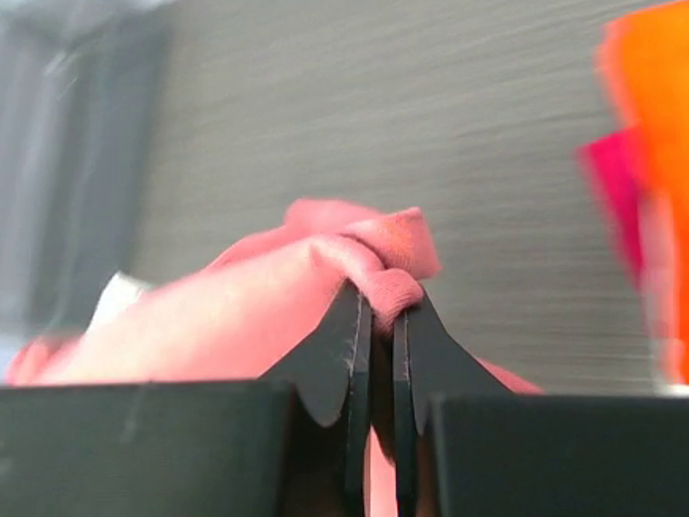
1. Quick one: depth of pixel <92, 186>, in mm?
792 mm
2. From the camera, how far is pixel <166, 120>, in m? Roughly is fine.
0.72 m
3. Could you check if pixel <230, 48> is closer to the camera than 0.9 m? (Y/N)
Y
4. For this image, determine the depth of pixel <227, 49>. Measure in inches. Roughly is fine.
26 in
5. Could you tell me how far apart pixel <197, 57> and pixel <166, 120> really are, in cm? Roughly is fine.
8 cm
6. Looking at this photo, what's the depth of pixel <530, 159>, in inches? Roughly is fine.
17 in
